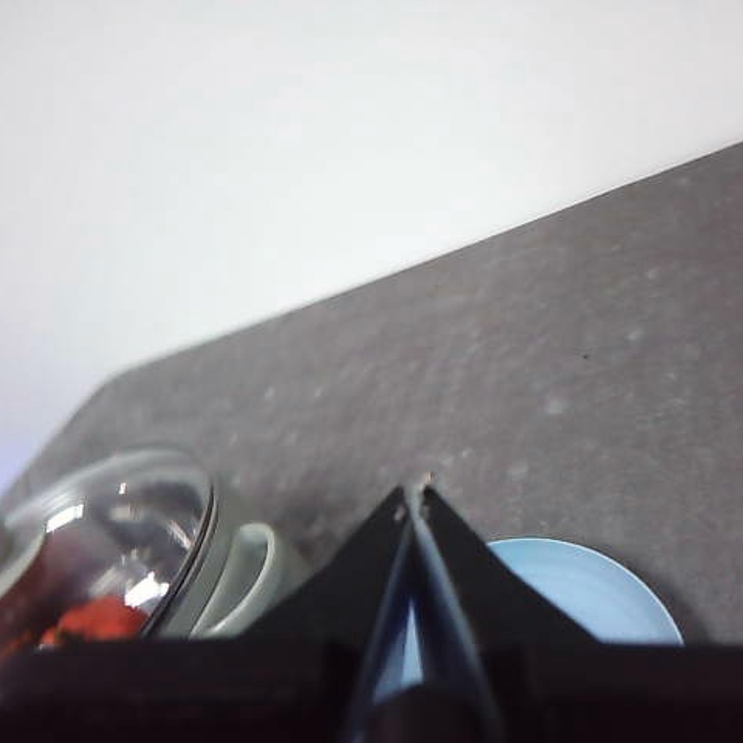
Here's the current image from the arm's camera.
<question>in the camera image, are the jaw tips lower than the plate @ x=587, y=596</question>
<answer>No.</answer>
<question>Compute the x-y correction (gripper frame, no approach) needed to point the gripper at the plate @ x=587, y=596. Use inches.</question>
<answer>It's 3.7 inches right and 6.9 inches down.</answer>
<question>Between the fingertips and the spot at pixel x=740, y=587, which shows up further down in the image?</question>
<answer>The spot at pixel x=740, y=587 is further down in the image.</answer>
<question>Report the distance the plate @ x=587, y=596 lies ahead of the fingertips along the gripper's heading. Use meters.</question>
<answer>About 0.187 meters.</answer>
